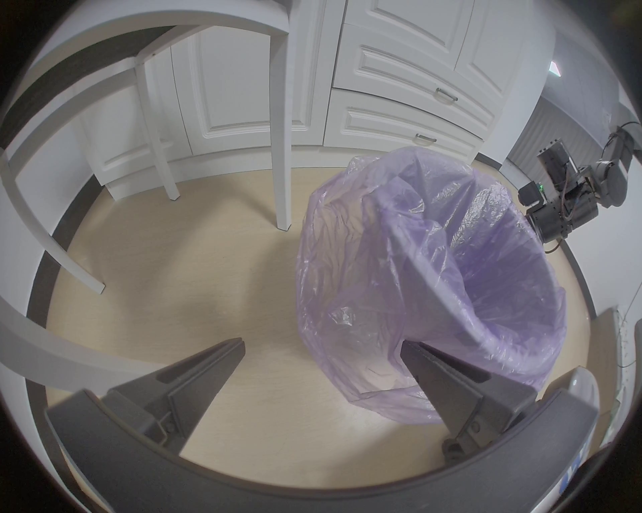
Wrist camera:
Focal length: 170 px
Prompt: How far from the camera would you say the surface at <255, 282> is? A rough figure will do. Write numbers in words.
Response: thirty-one centimetres

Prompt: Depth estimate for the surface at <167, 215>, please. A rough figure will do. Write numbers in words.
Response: thirty-seven centimetres

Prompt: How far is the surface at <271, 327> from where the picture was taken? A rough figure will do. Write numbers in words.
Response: twenty-seven centimetres

